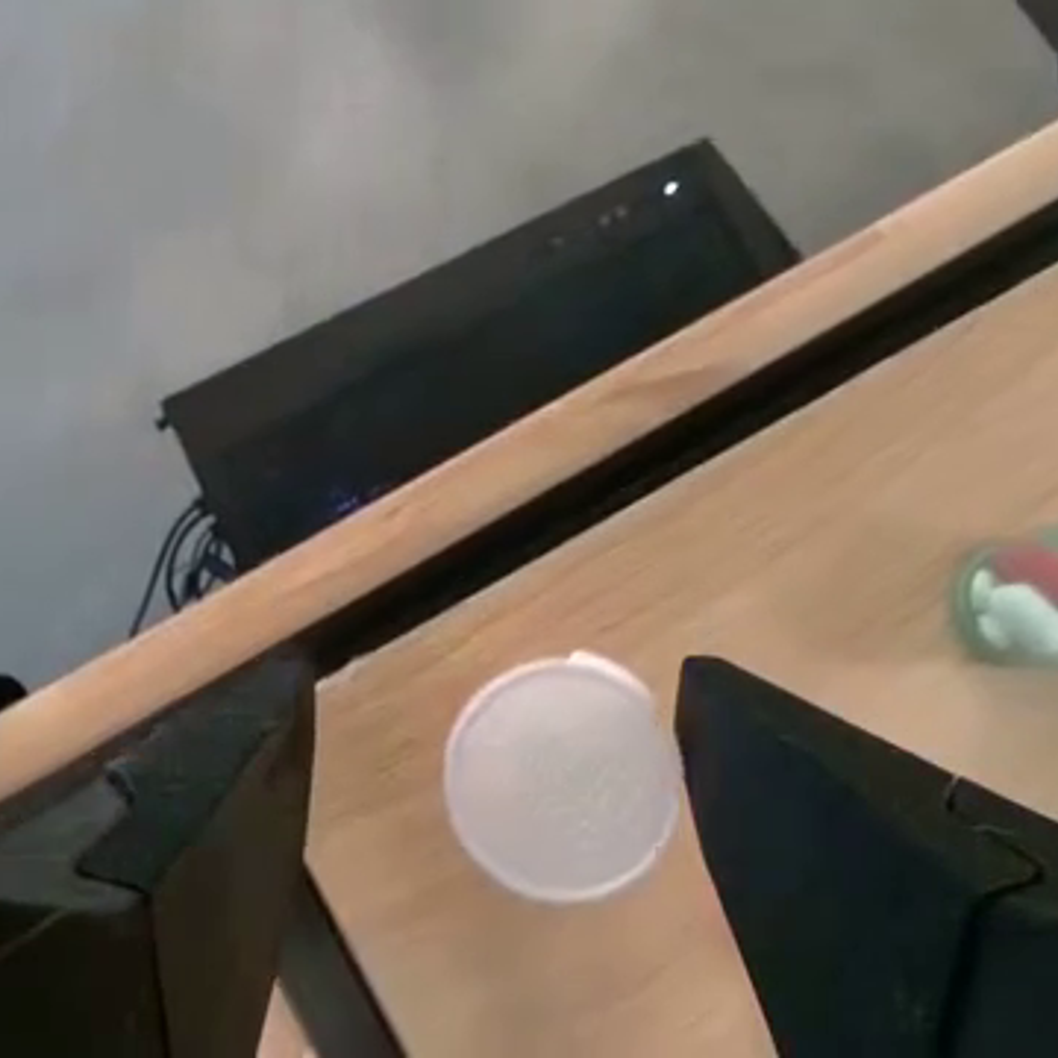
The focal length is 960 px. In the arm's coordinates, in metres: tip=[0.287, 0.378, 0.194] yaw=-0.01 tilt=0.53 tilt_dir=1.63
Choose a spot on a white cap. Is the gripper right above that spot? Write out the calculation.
White cap: pixel (565, 771)
Where the gripper would land: (501, 705)
Gap right in the picture ≈ 0.010 m
Gap up in the picture ≈ -0.012 m
Picture right, in the arm's axes = (cos(yaw), sin(yaw)) = (cos(-0.01), sin(-0.01)) = (1.000, -0.010)
Picture up, in the arm's axes = (-sin(yaw), cos(yaw)) = (0.010, 1.000)
Move = gap right · picture right + gap up · picture up = 0.010 · (1.000, -0.010) + (-0.012) · (0.010, 1.000) = (0.010, -0.012) m
Target = tip + move = (0.287, 0.378) + (0.010, -0.012) = (0.297, 0.366) m
Length of the move = √(0.010² + (-0.012)²) = 0.016 m
Lined up (within 0.02 m)? 0.016 < 0.02, so yes
